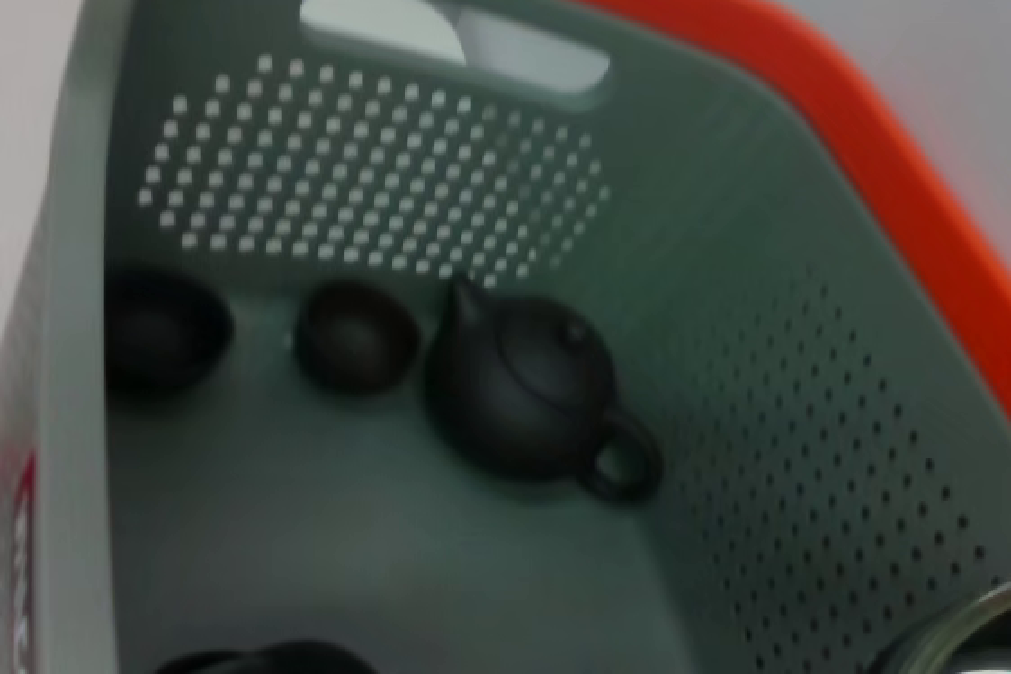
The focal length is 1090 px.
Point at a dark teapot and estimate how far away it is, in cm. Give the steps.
Location: (522, 372)
Edges: (429, 362), (631, 416)
Span in the image = √((631 − 429)² + (416 − 362)²) = 209 px
Real span ≈ 8.5 cm
Distance = focal length × real span / span in the image = 1090 × 8.5 / 209 = 44.3 cm
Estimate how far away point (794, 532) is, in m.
0.399
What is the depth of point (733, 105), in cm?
41.6
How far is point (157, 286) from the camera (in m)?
0.387
